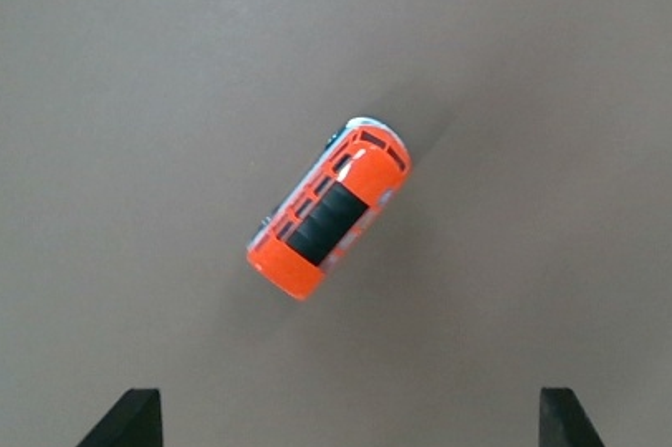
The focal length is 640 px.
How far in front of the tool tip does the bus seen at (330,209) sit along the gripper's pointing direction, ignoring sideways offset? In the pointing direction, the distance still to close between the jaws and the bus seen at (330,209) is 23 cm.
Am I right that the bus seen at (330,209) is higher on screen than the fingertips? Yes.
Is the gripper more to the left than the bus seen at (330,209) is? No
